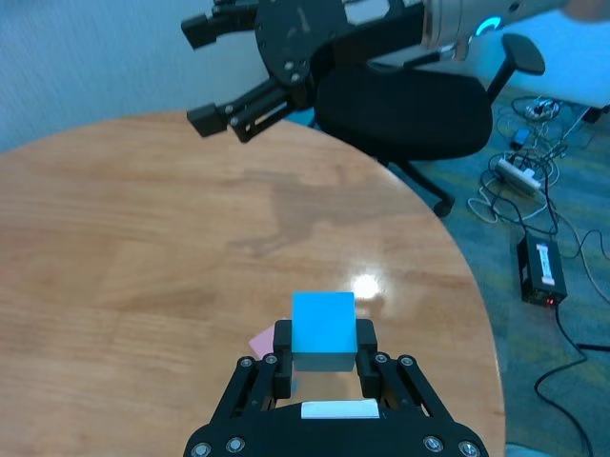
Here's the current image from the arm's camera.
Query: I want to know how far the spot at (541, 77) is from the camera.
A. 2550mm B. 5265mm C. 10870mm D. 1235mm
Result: D
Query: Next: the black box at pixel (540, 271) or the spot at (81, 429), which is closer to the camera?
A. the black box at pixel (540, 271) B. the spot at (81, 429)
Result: B
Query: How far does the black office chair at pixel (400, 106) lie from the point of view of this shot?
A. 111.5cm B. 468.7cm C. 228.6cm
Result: A
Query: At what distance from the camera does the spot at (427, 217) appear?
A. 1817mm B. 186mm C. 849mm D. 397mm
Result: D
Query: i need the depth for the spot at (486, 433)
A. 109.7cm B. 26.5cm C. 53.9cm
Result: B
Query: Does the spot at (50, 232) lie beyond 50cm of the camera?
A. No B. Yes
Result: A
